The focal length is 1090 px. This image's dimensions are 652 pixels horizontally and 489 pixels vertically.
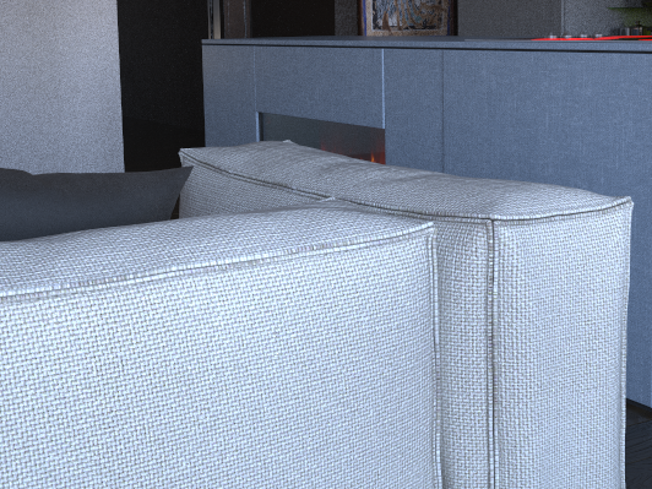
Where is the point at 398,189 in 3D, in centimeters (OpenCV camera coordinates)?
(11, -8, 163)

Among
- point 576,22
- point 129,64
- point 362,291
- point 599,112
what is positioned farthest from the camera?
point 129,64

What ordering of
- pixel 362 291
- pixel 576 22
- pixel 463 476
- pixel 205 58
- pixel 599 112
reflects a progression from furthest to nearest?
pixel 576 22 > pixel 205 58 > pixel 599 112 > pixel 463 476 > pixel 362 291

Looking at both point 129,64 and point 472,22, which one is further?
point 129,64

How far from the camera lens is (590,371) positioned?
1498 millimetres

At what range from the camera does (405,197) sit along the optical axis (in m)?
1.59

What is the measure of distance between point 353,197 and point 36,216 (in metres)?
0.50

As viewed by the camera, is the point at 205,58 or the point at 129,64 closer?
the point at 205,58

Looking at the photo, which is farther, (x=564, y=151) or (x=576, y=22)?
(x=576, y=22)

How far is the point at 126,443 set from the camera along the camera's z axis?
1.17 meters

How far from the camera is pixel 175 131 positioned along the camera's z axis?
921 cm

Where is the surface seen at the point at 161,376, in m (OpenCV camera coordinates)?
(-0.18, 0.14, 1.19)

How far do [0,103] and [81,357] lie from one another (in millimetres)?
5336

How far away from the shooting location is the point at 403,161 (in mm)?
3263

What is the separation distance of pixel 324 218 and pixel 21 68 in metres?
5.21

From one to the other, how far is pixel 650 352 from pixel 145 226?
1.53m

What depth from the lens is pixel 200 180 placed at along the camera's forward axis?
6.95 ft

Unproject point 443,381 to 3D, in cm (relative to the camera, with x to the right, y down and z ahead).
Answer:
(16, 18, 147)

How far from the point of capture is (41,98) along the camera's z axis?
626 cm

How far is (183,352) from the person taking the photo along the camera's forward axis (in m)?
1.20

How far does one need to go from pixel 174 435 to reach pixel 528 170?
1761 mm

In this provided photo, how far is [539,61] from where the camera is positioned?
2.68 m

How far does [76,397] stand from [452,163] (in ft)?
6.68
